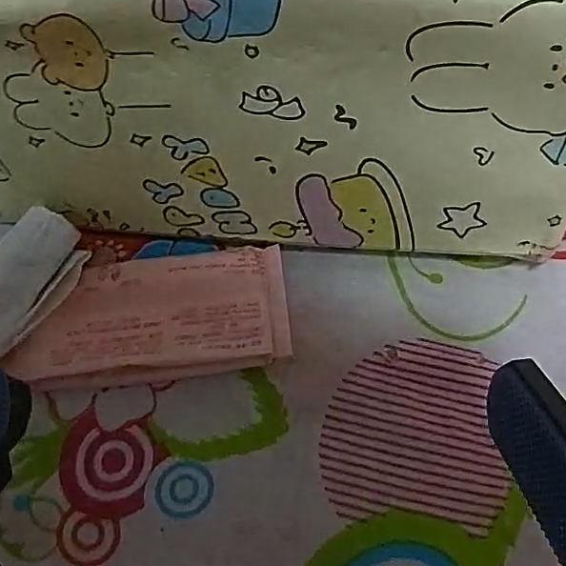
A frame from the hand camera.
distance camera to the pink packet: 162 millimeters
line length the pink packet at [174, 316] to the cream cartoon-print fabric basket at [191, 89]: 64 millimeters
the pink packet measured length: 75 millimeters
